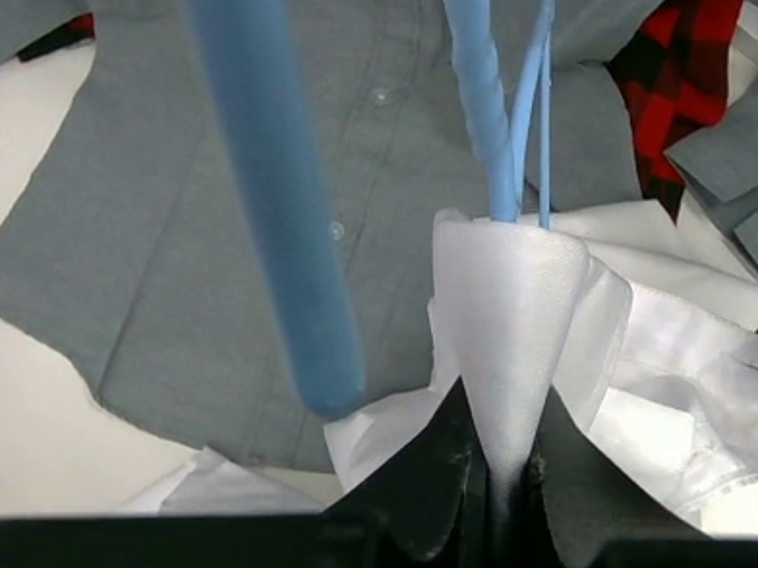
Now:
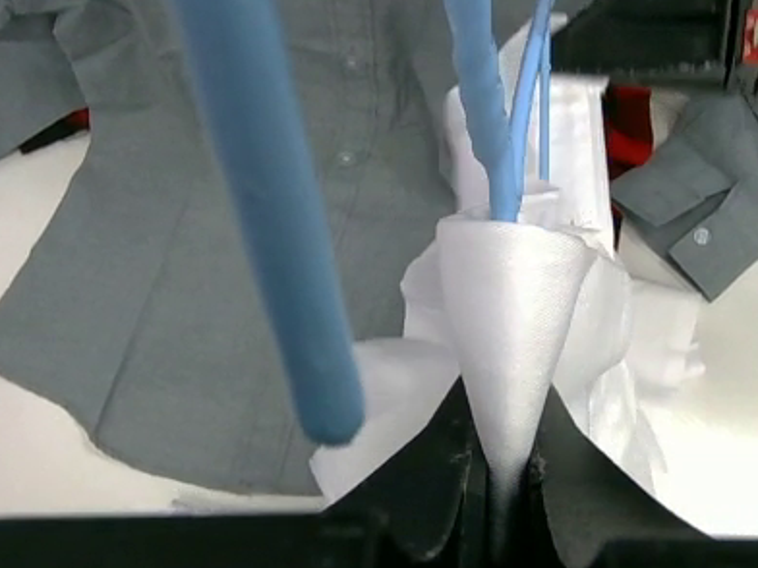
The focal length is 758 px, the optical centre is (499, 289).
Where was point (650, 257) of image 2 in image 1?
[713, 236]
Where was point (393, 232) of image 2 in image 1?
[430, 188]
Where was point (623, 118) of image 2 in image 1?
[695, 66]
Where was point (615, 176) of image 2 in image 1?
[679, 140]
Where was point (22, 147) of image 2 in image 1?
[20, 54]
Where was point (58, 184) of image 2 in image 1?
[61, 100]
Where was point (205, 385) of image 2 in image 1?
[218, 345]
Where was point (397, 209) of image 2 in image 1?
[435, 161]
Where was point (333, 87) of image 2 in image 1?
[371, 12]
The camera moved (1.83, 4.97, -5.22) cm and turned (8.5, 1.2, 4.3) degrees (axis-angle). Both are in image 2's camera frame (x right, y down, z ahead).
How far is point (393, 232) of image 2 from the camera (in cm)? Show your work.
Same point in image 1: (430, 188)
Lens distortion: small
With the camera's turn undone = (430, 188) rotated by (-8.5, -1.2, -4.3) degrees = (411, 307)
Parallax in y = 307 - 232 = 75 px
Pixels from centre = 307 - 289 = 18 px
Depth = (focal length * move down - pixels from centre * move ahead) / parallax = (758 * 4.97 - 18 * (-5.22)) / 75 = (3767.26 - (-93.96)) / 75 = 3861.22 / 75 = 51.5 cm
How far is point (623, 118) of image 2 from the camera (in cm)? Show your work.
Same point in image 1: (695, 66)
Lens distortion: small
With the camera's turn undone = (695, 66) rotated by (-8.5, -1.2, -4.3) degrees = (660, 172)
Parallax in y = 172 - 118 = 54 px
Pixels from centre = 172 - 289 = -117 px
Depth = (focal length * move down - pixels from centre * move ahead) / parallax = (758 * 4.97 - (-117) * (-5.22)) / 54 = (3767.26 - 610.74) / 54 = 3156.52 / 54 = 58.5 cm
